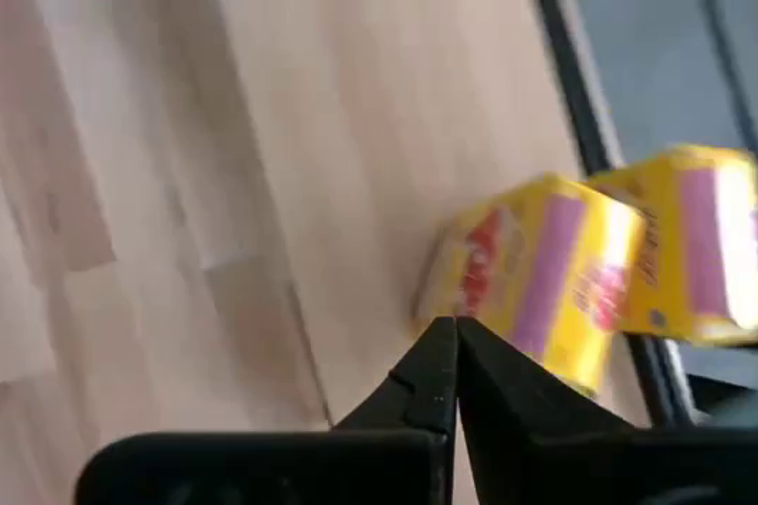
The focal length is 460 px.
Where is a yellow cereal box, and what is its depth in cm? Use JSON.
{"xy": [699, 284], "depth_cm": 16.7}
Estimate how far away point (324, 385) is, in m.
0.252
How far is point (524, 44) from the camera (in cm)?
30.0
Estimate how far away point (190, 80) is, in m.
0.288
